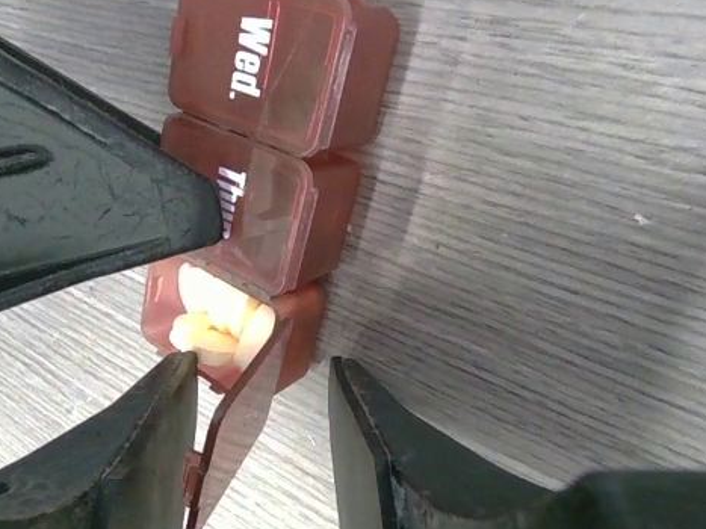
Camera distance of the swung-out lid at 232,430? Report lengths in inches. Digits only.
4.9
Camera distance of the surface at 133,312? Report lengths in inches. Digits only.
7.4
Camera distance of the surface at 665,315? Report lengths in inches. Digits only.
4.6
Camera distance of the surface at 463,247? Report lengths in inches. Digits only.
5.2
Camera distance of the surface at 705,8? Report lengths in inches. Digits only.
4.1
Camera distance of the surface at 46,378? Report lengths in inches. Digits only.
8.7
